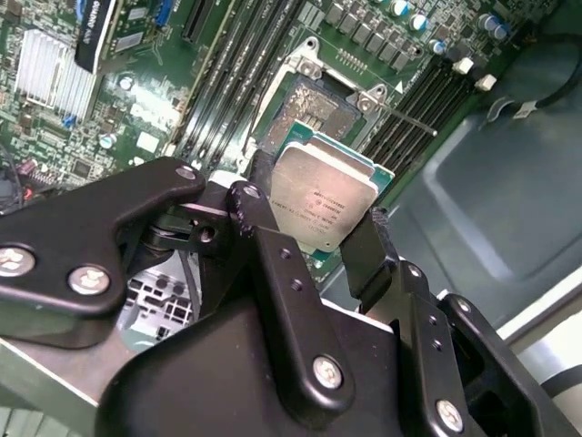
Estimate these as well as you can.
How far away from the viewer does the cpu near (323,199) sit in inches? Number only.
5.7
Determine the additional camera distance of the spot at pixel (468,139) over the spot at pixel (376,282). In inches, please. Number only.
4.7
The cpu near (323,199) and the spot at pixel (376,282): distance in inches? Number only.
1.5
camera to the spot at pixel (361,259) distance pls
In inches, please. Number only.
5.6
